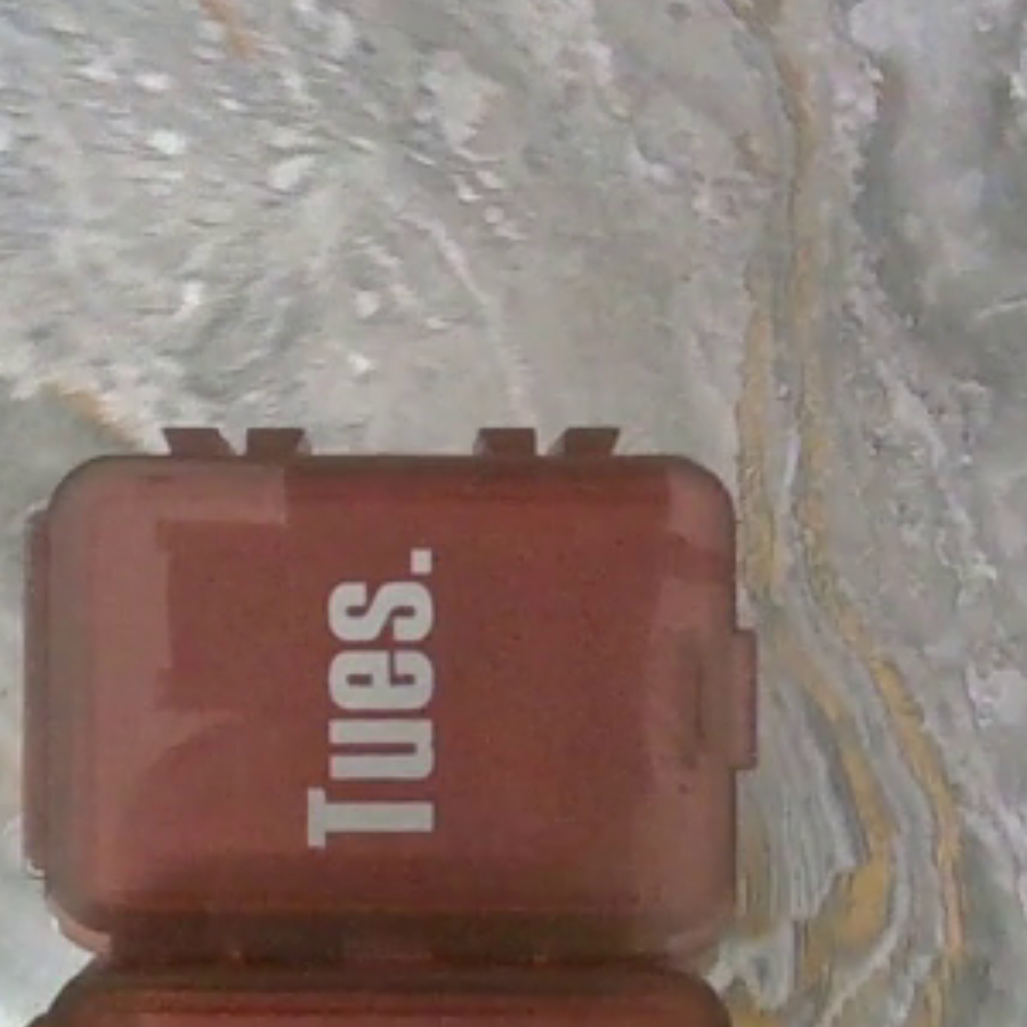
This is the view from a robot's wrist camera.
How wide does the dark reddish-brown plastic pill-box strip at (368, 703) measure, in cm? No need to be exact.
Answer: Probably around 3 cm.
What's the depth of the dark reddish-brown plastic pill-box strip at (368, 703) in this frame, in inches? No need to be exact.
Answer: Depth: 3 in.
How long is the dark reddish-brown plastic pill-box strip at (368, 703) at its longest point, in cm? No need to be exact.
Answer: 4 cm.
